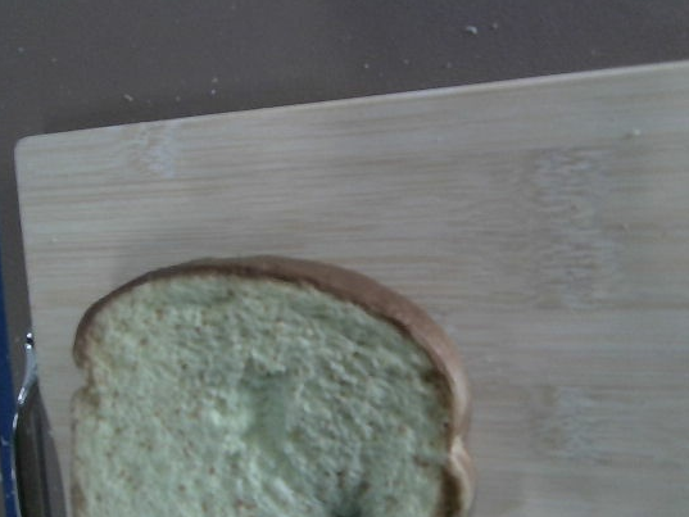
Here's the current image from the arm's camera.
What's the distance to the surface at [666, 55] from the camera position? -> roughly 146 millimeters
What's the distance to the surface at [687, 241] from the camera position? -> roughly 137 millimeters
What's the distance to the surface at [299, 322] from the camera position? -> roughly 144 millimeters
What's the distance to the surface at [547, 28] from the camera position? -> roughly 153 millimeters
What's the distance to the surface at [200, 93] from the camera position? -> roughly 185 millimeters
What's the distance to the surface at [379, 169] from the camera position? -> roughly 156 millimeters
